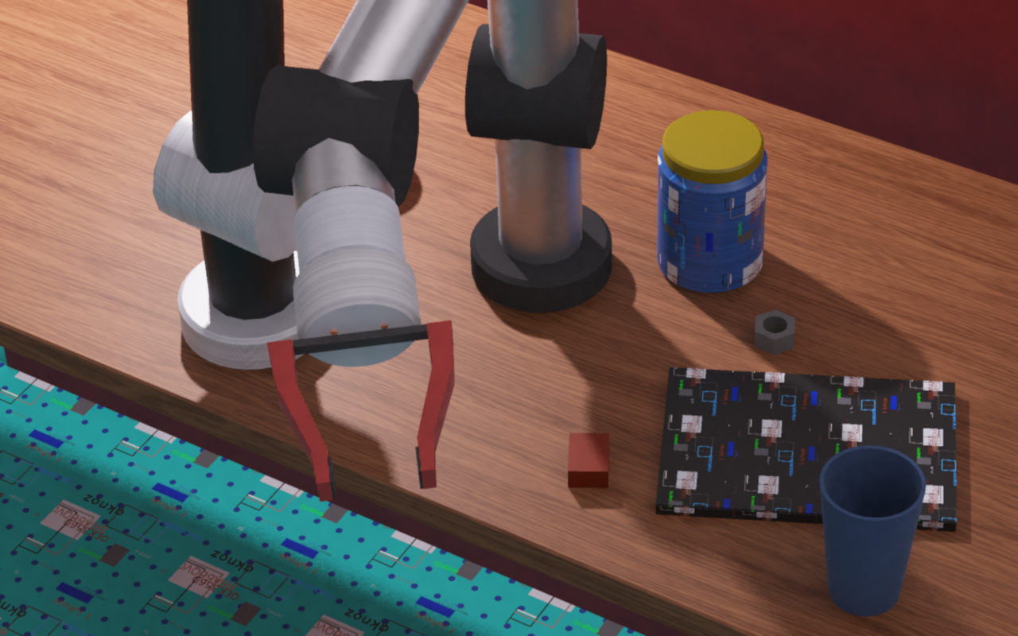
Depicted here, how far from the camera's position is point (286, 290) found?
7.652 ft

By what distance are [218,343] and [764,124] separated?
557 mm

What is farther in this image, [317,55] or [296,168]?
[317,55]

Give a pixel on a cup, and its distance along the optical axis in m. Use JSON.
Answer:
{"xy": [869, 525], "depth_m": 2.040}

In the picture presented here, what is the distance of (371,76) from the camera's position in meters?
2.007

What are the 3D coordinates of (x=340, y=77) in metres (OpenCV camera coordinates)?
(-0.118, -0.168, 2.009)

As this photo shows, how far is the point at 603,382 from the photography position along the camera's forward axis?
7.594 feet

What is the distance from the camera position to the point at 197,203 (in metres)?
2.251

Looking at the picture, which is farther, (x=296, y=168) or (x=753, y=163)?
(x=753, y=163)

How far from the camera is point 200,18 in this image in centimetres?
216.2

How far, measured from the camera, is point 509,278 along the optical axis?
7.749ft

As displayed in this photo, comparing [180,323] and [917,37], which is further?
[917,37]

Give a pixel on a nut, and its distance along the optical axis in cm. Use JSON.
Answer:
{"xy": [776, 325], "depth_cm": 235.0}

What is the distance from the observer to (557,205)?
2335 millimetres

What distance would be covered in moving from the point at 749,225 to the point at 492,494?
1.063 feet

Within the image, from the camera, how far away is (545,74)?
2239 mm

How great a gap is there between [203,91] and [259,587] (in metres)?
1.288

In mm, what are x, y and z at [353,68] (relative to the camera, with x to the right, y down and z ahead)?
(-109, -174, 2009)

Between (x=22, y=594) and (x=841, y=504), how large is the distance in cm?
153.0
